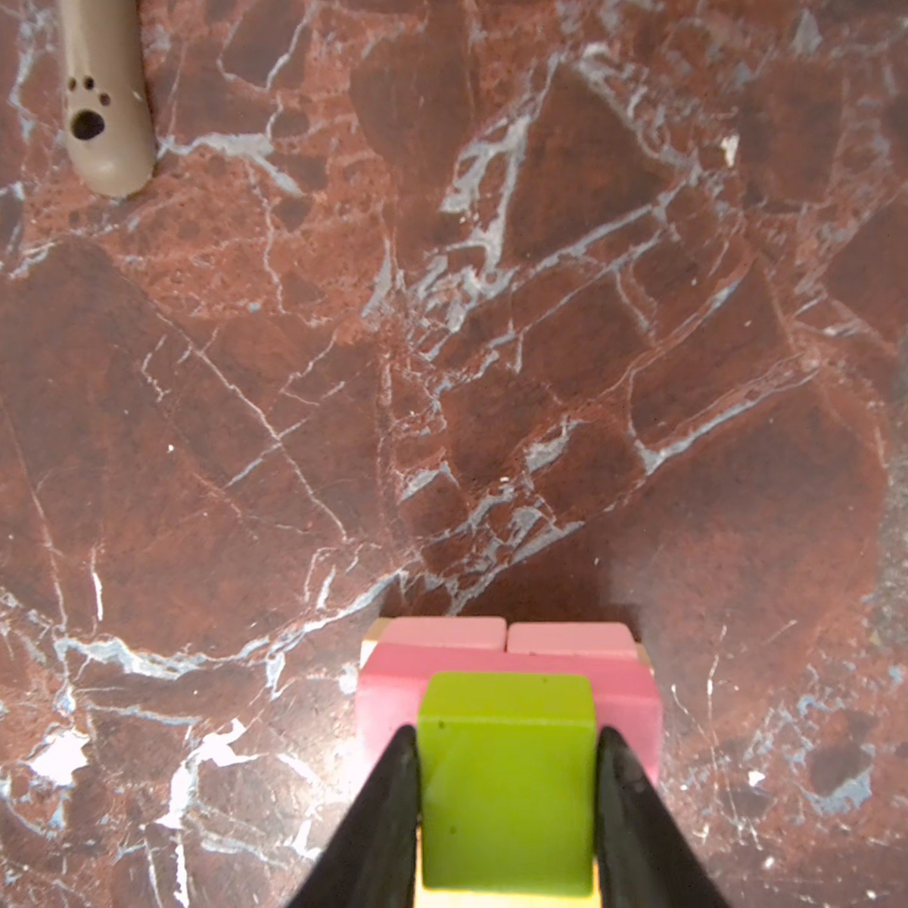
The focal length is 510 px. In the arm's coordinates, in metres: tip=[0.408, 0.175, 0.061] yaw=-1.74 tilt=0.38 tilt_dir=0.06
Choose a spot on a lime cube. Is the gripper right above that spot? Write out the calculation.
Lime cube: pixel (507, 779)
Spot straight below the gripper: (495, 750)
Error right in the picture: about 0.003 m
Error up in the picture: about 0.001 m
Picture right, in the arm's axes = (cos(yaw), sin(yaw)) = (cos(-1.74), sin(-1.74)) = (-0.168, -0.986)
Picture up, in the arm's axes = (-sin(yaw), cos(yaw)) = (0.986, -0.168)
Move = error right * picture right + error up * picture up = 0.003 * (-0.168, -0.986) + 0.001 * (0.986, -0.168) = (0.000, -0.003) m
Goal = tip + move = (0.408, 0.175) + (0.000, -0.003) = (0.408, 0.172) m
Distance to move = sqrt(0.000^2 + (-0.003)^2) = 0.003 m
Lined up (within 0.02 m)? 0.003 < 0.02, so yes
